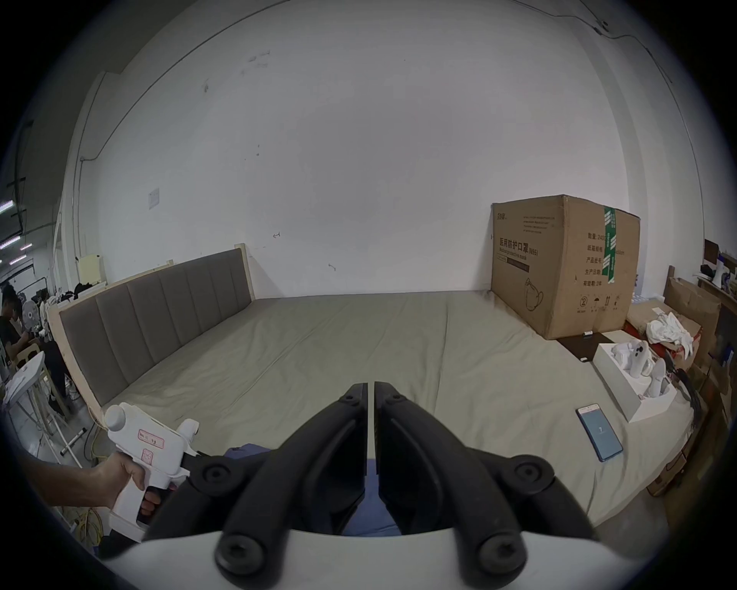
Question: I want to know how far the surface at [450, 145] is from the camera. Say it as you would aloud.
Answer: ninety-three centimetres

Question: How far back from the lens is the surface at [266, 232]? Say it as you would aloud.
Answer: one hundred twenty-one centimetres

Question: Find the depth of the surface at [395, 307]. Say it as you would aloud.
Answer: one hundred centimetres

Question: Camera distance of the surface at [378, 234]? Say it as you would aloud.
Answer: one hundred fourteen centimetres

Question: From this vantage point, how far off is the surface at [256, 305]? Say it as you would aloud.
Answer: one hundred nineteen centimetres

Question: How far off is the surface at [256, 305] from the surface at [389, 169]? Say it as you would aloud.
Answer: one hundred seven centimetres

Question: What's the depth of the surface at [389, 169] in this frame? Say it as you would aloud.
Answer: one hundred two centimetres

